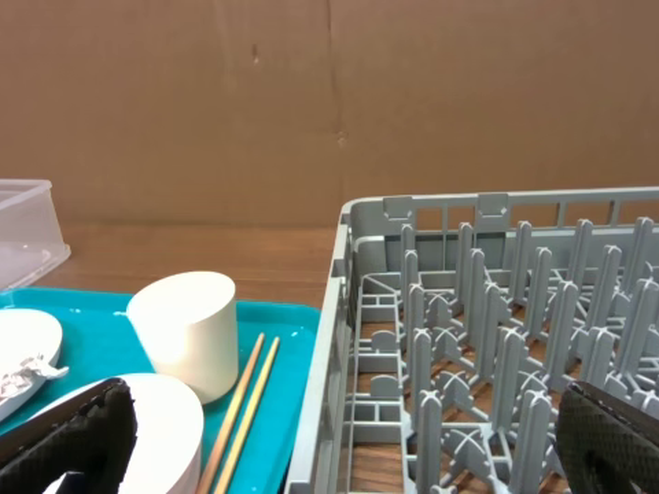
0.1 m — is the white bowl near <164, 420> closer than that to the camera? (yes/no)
No
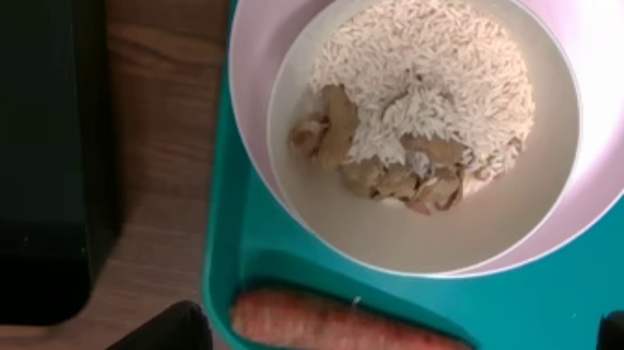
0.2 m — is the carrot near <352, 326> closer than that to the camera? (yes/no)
No
